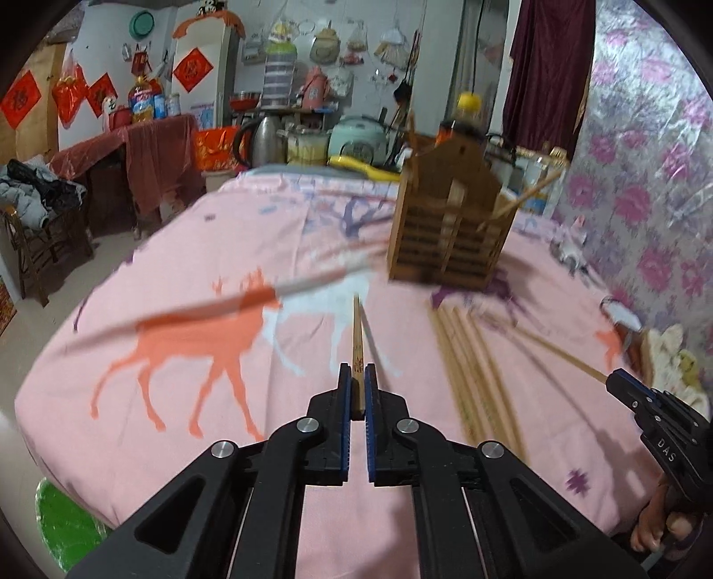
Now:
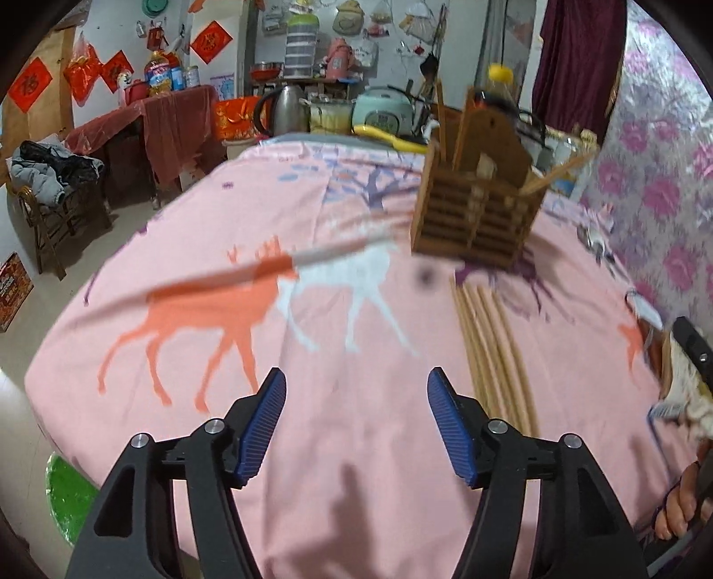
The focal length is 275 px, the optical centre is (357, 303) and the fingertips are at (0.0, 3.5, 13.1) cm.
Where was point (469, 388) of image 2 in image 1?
[450, 403]
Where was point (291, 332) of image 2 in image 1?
[277, 358]
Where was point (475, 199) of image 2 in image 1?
[448, 226]
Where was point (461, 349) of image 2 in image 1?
[441, 367]
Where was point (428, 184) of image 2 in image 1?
[401, 213]
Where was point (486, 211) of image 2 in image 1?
[459, 237]
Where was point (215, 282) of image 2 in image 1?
[202, 312]
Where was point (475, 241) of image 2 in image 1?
[450, 265]
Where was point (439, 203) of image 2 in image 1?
[413, 231]
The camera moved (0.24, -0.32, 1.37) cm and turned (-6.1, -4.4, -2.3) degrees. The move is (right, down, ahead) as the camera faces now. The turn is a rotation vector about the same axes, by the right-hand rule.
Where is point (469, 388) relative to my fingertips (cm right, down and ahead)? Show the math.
In image 1: (450, 403)
Lens distortion: too large to triangulate
Depth ≈ 20.8 cm
Right of the camera ≈ 9.3 cm
Down from the camera ≈ 7.1 cm
From the fingertips = (right, down, depth) - fingertips = (9.3, 7.1, 20.8) - (0.0, 3.5, 13.1) = (9.3, 3.6, 7.7) cm
Would the fingertips close on that exact spot? no
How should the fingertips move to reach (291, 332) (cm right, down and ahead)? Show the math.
In image 1: (277, 358)
Lens distortion: small
With the camera's turn undone = (277, 358) rotated by (6.1, 4.4, 2.3) degrees = (299, 325)
Shift in x = 299 - 291 = 8 px, too small to triangulate
Depth ≈ 22.9 cm
Right of the camera ≈ -5.7 cm
Down from the camera ≈ 2.5 cm
From the fingertips = (right, down, depth) - fingertips = (-5.7, 2.5, 22.9) - (0.0, 3.5, 13.1) = (-5.7, -1.0, 9.8) cm
Would the fingertips close on that exact spot? no
